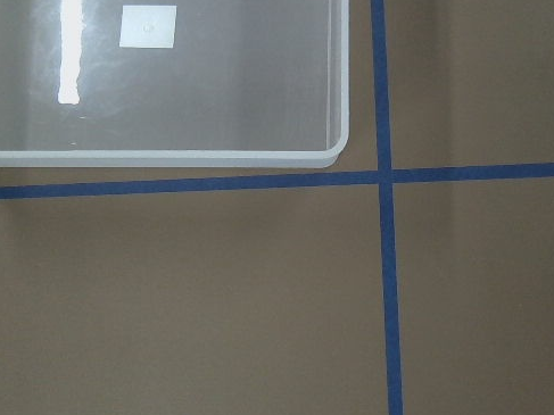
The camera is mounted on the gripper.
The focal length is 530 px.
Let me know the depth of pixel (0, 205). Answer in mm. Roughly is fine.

428 millimeters.

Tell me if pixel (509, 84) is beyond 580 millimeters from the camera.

nope

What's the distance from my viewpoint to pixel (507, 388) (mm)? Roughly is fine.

Approximately 368 millimeters.

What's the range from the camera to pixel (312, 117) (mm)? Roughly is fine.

Around 398 millimeters.

